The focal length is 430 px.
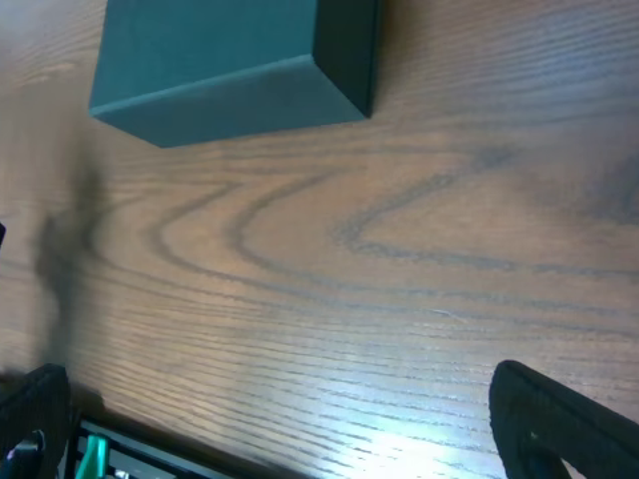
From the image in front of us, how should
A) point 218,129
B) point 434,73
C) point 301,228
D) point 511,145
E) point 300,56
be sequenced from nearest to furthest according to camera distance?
point 300,56 → point 511,145 → point 434,73 → point 301,228 → point 218,129

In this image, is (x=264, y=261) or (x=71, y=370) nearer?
(x=264, y=261)

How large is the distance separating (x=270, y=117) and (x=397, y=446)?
0.731 feet

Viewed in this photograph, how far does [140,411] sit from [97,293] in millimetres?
128

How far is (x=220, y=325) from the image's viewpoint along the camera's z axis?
0.326 metres

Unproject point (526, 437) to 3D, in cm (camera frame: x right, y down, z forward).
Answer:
(4.0, 3.8, 8.8)

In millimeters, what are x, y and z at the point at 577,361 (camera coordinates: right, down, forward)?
(122, 58, 218)

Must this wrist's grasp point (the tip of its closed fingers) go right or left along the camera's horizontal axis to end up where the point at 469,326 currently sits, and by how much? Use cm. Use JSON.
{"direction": "right", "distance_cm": 9.1}

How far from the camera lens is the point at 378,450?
255 millimetres

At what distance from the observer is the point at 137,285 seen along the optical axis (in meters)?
0.380

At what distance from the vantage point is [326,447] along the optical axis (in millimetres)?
270

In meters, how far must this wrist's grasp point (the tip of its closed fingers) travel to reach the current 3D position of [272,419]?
0.217

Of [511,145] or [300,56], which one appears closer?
[300,56]

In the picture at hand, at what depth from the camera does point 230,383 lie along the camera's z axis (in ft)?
1.024

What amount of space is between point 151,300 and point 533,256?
11.57 inches

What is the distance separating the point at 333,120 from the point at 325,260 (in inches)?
3.77

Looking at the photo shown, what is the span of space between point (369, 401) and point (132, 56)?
28.5cm

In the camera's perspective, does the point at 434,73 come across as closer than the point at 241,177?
Yes

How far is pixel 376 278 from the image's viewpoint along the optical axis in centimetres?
27.3

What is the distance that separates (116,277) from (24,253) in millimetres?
192

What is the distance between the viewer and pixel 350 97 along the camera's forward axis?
26.6 cm

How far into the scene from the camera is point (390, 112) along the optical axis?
28.6 cm

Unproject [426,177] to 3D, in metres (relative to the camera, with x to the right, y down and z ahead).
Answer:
(0.064, -0.037, 0.268)

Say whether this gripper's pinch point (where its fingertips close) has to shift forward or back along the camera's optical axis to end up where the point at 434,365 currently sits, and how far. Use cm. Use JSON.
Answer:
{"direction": "forward", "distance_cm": 15.4}

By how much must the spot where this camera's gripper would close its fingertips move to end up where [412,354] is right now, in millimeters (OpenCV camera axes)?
(63, 32, 160)

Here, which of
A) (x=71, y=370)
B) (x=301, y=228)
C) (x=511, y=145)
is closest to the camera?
(x=511, y=145)

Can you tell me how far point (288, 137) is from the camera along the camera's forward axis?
323 mm
